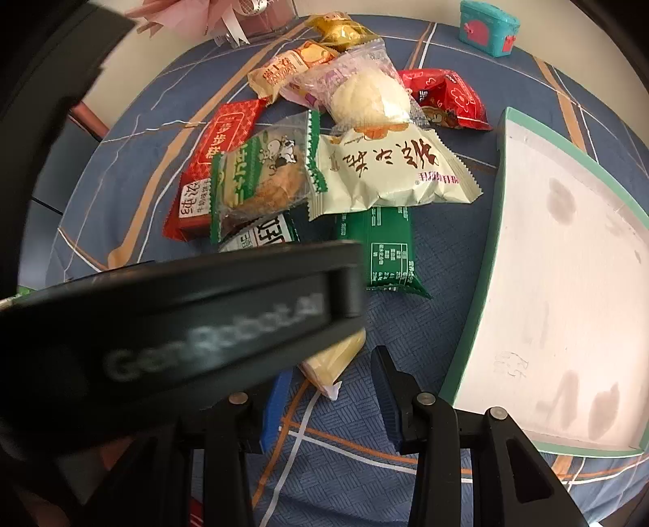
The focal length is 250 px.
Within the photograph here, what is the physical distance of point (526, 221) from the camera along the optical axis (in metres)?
0.130

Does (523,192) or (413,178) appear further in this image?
(523,192)

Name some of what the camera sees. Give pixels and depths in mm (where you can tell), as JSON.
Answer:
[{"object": "teal box", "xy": [489, 28]}, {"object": "cream pack", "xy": [389, 170], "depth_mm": 111}, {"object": "white bun", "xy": [369, 97], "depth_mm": 125}, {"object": "yellow snack pack", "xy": [336, 352]}]

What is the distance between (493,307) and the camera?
0.410ft

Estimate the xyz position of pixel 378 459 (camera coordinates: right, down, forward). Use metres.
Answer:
(0.029, 0.101, 0.117)

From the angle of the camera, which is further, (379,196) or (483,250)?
(483,250)

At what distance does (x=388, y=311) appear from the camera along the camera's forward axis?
0.137 meters

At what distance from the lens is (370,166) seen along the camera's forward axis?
11.4cm

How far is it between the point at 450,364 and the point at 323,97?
206 mm

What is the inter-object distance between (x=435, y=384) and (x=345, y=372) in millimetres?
52

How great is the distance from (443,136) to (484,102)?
0.282 feet

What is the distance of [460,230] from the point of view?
14.0 cm

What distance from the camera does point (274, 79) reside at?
0.580 feet

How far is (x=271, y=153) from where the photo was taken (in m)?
0.114

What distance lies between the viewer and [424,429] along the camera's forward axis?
6.4 centimetres

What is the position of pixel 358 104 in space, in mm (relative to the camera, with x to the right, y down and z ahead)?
(19, -116, 129)

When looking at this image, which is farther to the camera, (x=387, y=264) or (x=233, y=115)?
(x=233, y=115)

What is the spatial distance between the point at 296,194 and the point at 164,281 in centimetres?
9.5
